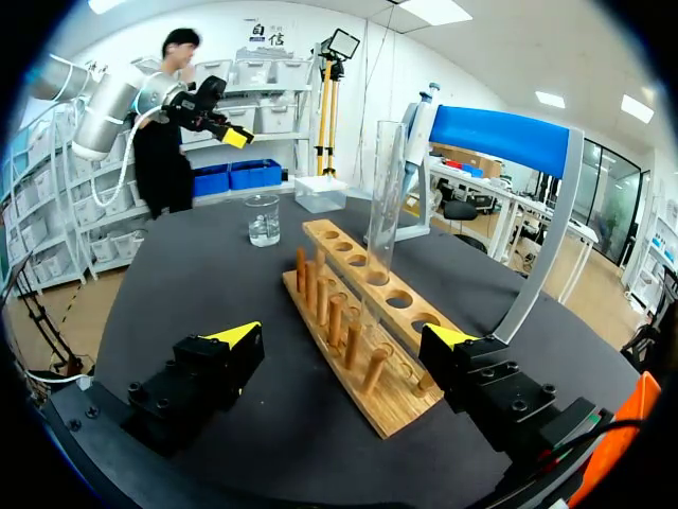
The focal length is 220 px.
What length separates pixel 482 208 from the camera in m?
3.109

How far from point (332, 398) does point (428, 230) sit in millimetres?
406

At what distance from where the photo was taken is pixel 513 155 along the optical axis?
194 millimetres

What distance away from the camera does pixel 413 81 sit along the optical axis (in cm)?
238.6

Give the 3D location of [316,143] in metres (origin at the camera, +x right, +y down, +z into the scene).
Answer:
(-0.235, -0.894, 1.771)

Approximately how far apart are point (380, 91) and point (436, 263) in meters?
2.765

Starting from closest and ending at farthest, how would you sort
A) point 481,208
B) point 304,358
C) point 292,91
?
point 304,358
point 292,91
point 481,208

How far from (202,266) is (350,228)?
30.7 centimetres

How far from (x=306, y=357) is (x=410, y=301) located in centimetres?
11.9

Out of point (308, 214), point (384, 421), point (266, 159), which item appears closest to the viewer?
point (384, 421)

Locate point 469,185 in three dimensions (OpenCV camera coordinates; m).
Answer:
(1.043, -0.517, 1.586)

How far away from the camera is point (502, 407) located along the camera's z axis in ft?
0.128

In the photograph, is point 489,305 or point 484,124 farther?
point 489,305

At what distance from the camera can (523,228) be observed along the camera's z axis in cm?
234.6

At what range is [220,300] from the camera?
10.31 inches

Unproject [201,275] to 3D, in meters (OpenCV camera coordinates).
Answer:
(-0.226, 0.044, 0.304)

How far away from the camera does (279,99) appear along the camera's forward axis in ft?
4.374

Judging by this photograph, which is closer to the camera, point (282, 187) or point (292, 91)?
point (292, 91)

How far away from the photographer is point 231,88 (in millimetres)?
1184

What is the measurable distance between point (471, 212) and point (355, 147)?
1.619 m

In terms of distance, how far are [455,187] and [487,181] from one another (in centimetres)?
138.1

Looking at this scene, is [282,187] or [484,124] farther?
[282,187]

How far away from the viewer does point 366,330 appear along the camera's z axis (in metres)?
0.222
